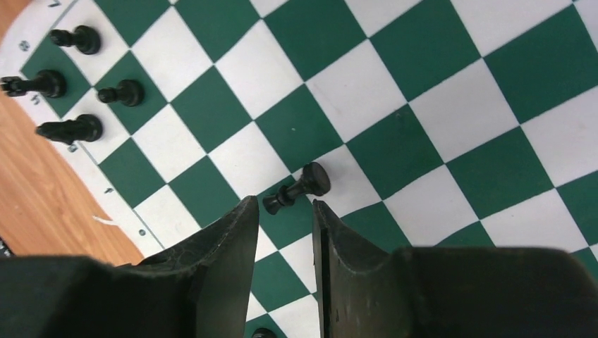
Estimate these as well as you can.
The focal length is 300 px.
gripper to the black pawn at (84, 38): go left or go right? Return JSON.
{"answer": "left"}
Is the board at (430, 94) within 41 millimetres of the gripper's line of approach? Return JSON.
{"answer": false}
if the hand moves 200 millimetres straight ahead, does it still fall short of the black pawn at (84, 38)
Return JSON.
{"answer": false}
